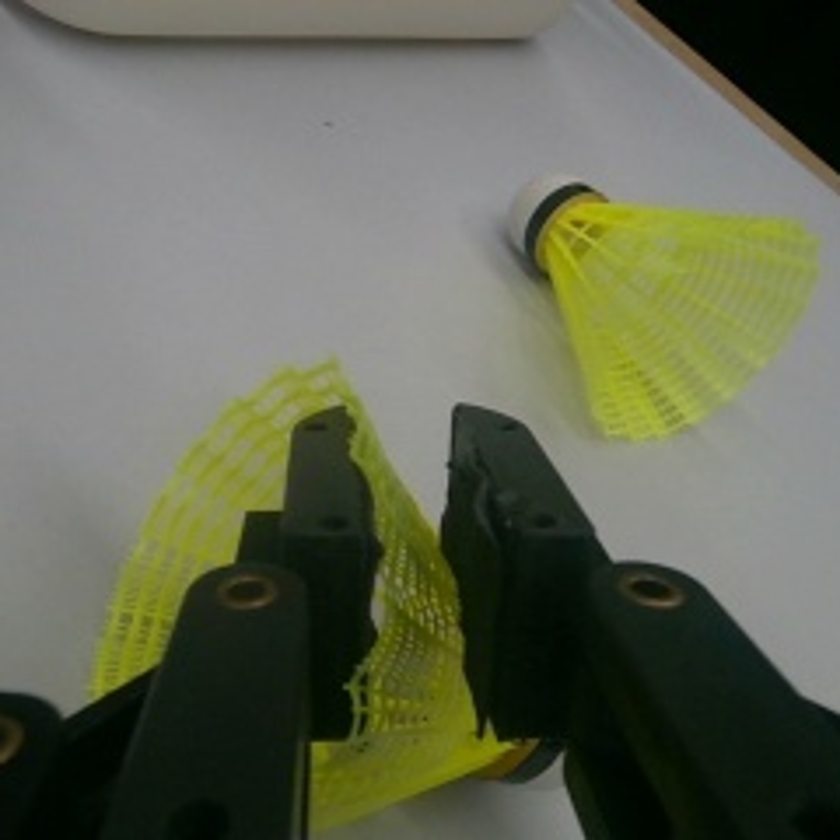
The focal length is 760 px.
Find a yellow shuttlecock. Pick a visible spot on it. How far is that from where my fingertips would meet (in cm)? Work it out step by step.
Where the fingertips would meet: pixel (402, 464), depth: about 11.2 cm
Yellow shuttlecock: pixel (684, 285), depth: about 20.2 cm
Ahead = object depth - fingertip depth = 20.2 - 11.2 = 9.0 cm
Right of the fingertips: about 8.2 cm
Down from the fingertips: about -4.2 cm
Straight-line distance = sqrt(ahead^2 + right^2 + down^2) = sqrt(9.0^2 + 8.2^2 + (-4.2)^2) = 12.9 cm
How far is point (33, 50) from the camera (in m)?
0.20
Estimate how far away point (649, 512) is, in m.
0.19
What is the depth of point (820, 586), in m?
0.20
